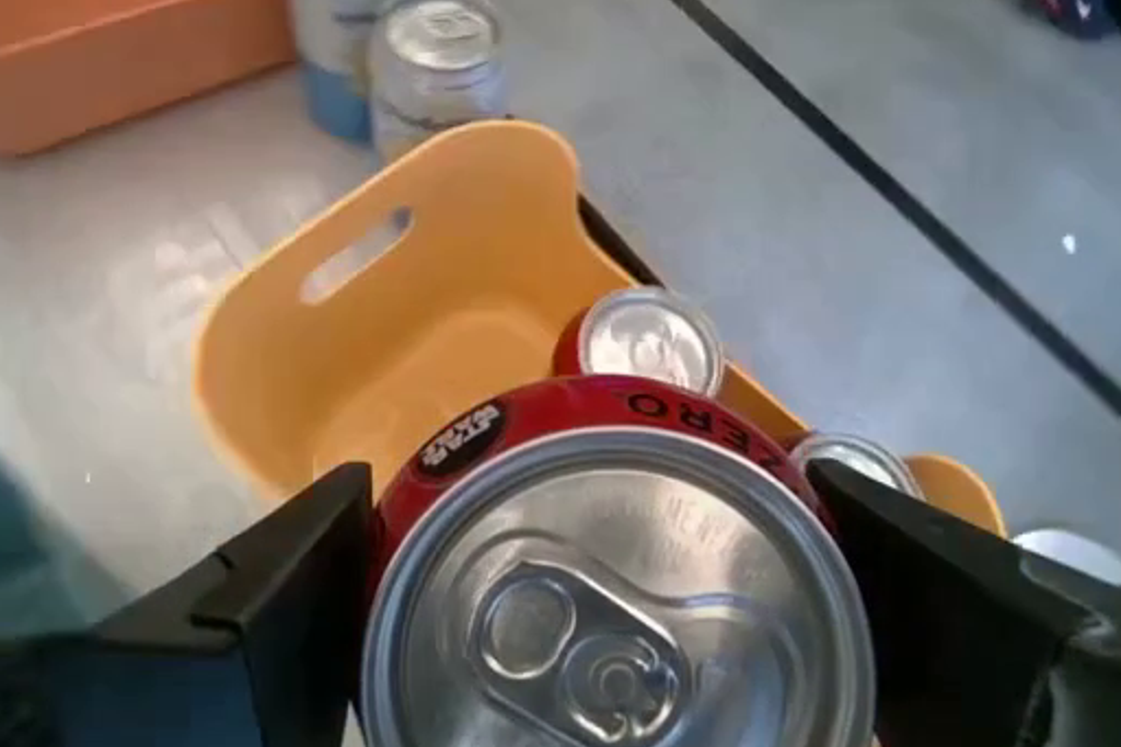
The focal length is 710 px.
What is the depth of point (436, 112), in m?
0.321
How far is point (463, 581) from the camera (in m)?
0.079
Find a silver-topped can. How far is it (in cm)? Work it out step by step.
Position in the image: (616, 634)
Endpoints: (379, 578), (852, 578)
Apparent size = 852 - 379 = 473 px
Physical size ≈ 5.3 cm
Depth = focal length · physical size / apparent size = 710 · 5.3 / 473 = 8.0 cm
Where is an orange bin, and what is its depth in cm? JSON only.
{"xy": [18, 69], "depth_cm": 35.5}
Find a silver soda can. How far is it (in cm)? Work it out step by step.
Position in the image: (436, 44)
Endpoints: (372, 80), (499, 71)
Apparent size = √((499 - 372)² + (80 - 71)²) = 127 px
Physical size ≈ 5.9 cm
Depth = focal length · physical size / apparent size = 710 · 5.9 / 127 = 33.0 cm
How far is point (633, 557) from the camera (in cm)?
8.0
